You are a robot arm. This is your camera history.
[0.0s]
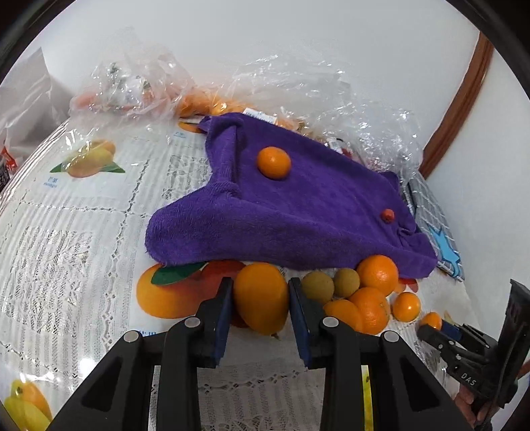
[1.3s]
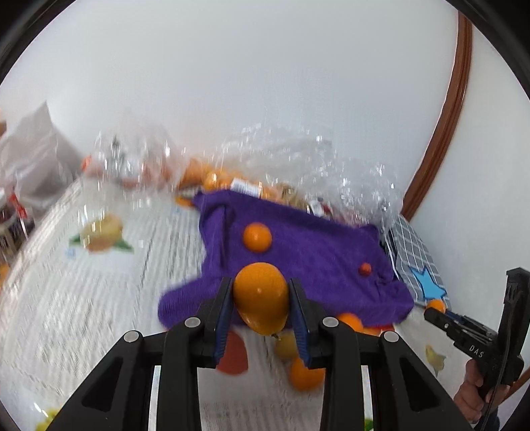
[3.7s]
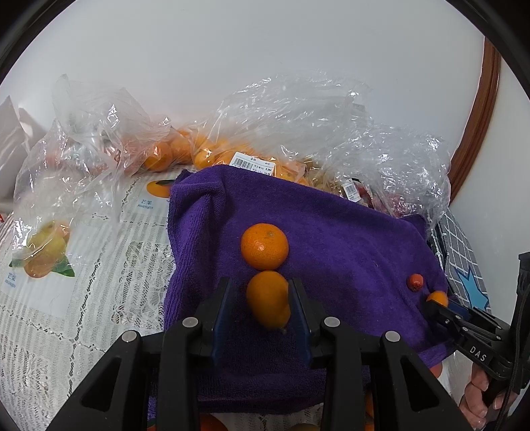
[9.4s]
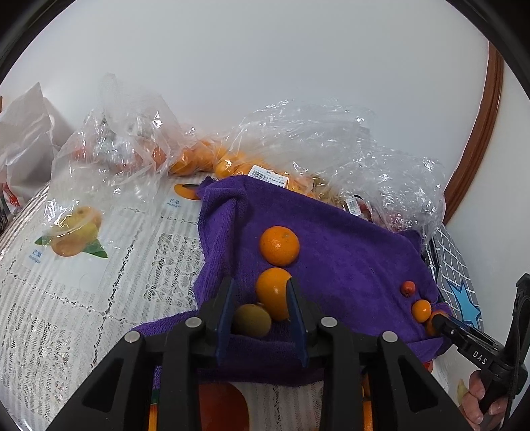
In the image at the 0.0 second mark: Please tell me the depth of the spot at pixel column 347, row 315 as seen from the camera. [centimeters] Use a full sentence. The image puts the spot at pixel column 347, row 315 at a depth of 11.8 cm.
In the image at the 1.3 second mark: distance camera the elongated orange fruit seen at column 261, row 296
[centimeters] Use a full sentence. The estimated depth of the elongated orange fruit seen at column 261, row 296 from the camera is 9.9 cm.
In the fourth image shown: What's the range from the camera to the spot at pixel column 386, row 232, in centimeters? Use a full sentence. The image puts the spot at pixel column 386, row 232 at a depth of 30.6 cm.
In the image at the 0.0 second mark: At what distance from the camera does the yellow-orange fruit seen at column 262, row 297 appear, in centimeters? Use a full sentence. The distance between the camera and the yellow-orange fruit seen at column 262, row 297 comes out to 10.0 cm.
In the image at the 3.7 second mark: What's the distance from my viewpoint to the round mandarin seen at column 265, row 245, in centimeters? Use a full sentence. Looking through the camera, the round mandarin seen at column 265, row 245 is about 15.7 cm away.
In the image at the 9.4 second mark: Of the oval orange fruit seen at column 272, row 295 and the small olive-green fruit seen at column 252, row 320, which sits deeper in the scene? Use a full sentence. Of the oval orange fruit seen at column 272, row 295 and the small olive-green fruit seen at column 252, row 320, the more remote from the camera is the oval orange fruit.
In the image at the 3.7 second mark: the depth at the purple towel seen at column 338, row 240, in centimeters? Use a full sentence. The image puts the purple towel seen at column 338, row 240 at a depth of 23.8 cm.
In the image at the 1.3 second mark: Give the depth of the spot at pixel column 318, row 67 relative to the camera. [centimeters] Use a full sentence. The camera sees the spot at pixel column 318, row 67 at a depth of 38.3 cm.
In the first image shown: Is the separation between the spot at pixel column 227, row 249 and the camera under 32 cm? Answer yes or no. yes
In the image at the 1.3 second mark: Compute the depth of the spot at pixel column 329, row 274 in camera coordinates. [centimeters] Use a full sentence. The spot at pixel column 329, row 274 appears at a camera distance of 29.9 cm.
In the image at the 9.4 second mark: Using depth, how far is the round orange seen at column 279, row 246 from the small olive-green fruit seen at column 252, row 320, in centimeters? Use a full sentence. The estimated distance from the small olive-green fruit seen at column 252, row 320 to the round orange seen at column 279, row 246 is 8.3 cm.
